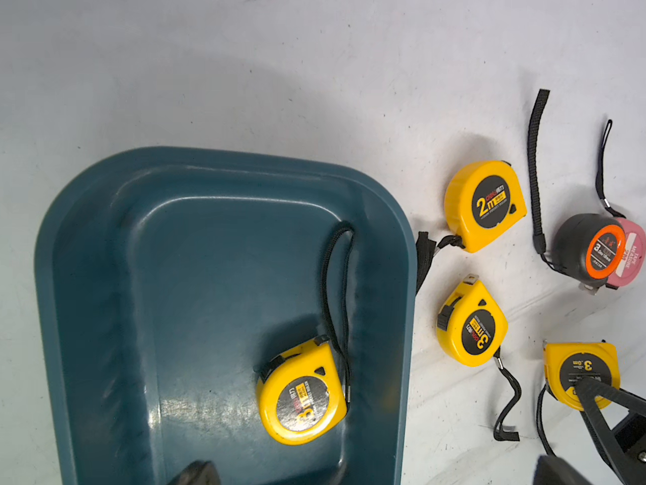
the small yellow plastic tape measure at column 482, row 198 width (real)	60 millimeters
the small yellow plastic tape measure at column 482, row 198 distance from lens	241 millimeters
